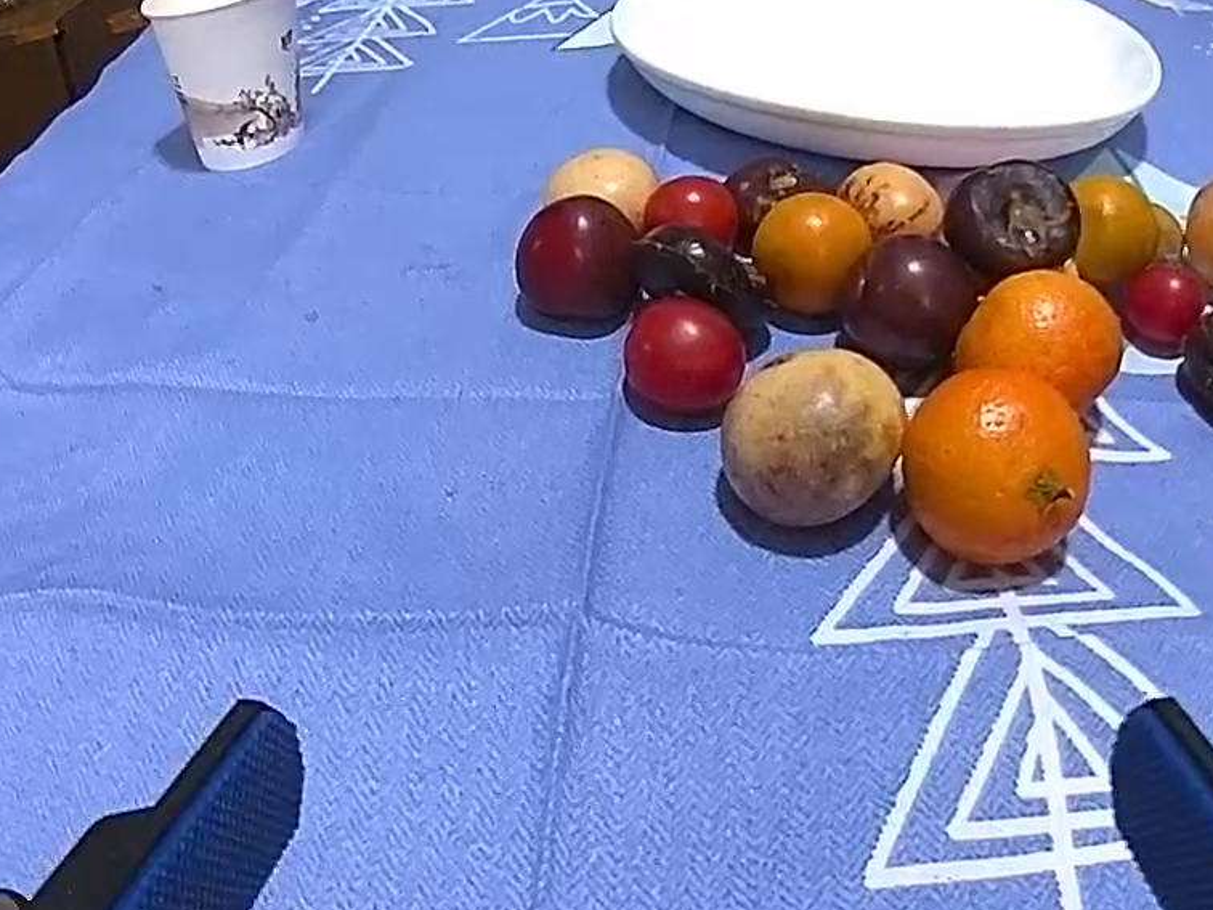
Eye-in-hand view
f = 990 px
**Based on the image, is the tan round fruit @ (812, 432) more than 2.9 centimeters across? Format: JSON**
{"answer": true}

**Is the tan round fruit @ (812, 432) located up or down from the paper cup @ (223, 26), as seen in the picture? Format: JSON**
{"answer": "down"}

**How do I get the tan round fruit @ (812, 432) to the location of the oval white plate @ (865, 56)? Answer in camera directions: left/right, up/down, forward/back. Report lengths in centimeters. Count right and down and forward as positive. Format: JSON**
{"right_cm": 5.6, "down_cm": -18.8, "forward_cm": 23.9}

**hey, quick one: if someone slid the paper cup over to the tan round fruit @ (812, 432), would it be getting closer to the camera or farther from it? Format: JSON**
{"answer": "closer"}

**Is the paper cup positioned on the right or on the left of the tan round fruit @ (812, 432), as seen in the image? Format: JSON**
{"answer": "left"}

